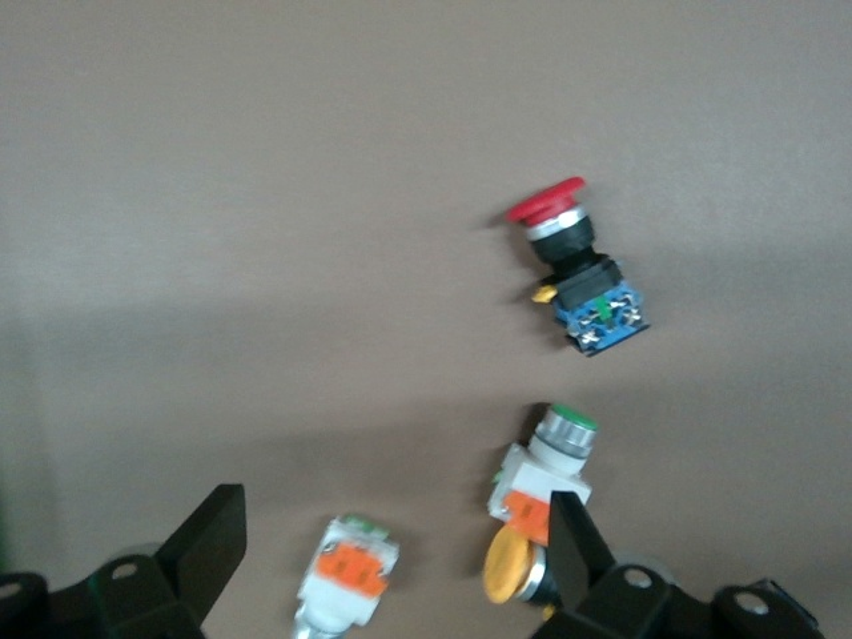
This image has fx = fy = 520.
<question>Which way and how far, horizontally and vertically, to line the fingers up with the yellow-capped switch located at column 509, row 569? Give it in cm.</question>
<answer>Approximately 4.8 cm right and 6.2 cm down.</answer>
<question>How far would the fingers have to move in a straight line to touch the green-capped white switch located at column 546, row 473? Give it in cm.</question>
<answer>Estimated at 10.5 cm.</answer>
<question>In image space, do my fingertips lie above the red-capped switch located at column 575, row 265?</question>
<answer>Nope.</answer>
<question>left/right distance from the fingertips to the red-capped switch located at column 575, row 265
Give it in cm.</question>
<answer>Best guess: 7.6 cm right.</answer>
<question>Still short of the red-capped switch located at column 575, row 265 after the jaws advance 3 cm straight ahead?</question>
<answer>Yep</answer>
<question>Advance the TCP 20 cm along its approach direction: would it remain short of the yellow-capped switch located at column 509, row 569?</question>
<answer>Nope</answer>
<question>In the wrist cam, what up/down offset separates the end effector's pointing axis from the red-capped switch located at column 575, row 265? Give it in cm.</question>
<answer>Just 8.3 cm up.</answer>
